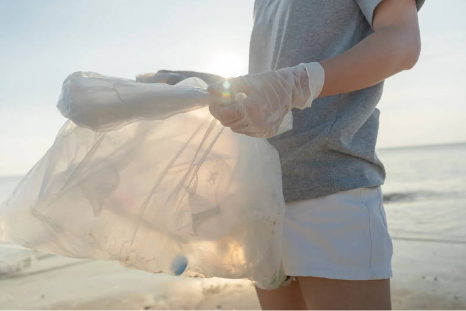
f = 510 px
Prompt: What's the depth of the white shorts in this frame? (in inches) Leave out the unit.
Response: 39.3

Prompt: What's the depth of the glove cuff in this frame? (in inches) Leave out the unit.
Response: 35.4

Prompt: What's the depth of the transparent latex glove in this frame? (in inches) Leave out the unit.
Response: 34.0

